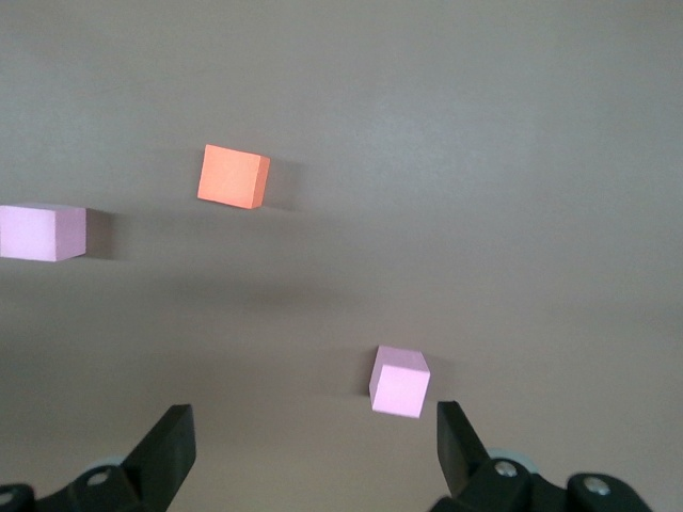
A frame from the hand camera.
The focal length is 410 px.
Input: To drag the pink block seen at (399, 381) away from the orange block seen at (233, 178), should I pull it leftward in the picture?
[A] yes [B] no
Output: B
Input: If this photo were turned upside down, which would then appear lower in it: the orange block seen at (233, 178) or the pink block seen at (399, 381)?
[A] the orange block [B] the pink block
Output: A
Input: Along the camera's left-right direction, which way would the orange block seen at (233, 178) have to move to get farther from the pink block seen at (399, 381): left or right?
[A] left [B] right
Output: A
